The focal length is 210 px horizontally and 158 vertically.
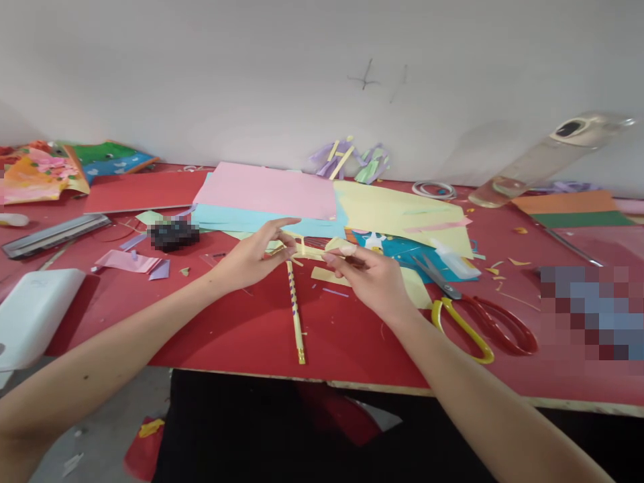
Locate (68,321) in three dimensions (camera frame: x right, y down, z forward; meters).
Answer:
(-0.320, 0.138, 0.199)

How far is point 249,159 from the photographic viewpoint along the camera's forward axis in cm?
49.6

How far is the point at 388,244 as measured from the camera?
431 mm

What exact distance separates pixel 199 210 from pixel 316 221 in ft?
0.77

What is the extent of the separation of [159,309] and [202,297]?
46mm

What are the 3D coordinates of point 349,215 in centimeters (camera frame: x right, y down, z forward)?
(5.2, -7.1, 46.4)

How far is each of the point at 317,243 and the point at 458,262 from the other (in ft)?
0.74

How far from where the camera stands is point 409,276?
38.4 centimetres

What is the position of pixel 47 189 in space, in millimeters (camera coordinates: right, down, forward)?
(-578, -150, 316)

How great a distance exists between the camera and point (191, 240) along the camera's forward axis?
0.32 meters

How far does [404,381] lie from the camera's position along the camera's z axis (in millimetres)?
277

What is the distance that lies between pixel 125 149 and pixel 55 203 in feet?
0.78

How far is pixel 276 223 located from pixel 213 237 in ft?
0.54

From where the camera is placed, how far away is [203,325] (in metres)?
0.24

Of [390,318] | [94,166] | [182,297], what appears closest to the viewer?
[182,297]

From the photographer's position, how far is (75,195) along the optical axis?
333 mm

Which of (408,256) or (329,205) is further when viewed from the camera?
(329,205)

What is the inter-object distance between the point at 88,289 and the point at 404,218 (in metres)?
0.57

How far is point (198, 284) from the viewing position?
0.21 metres

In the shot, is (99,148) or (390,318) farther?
(99,148)

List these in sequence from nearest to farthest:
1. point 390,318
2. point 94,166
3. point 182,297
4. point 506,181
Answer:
point 182,297
point 390,318
point 94,166
point 506,181

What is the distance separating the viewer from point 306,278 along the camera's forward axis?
0.33 m

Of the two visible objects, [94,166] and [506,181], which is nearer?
[94,166]
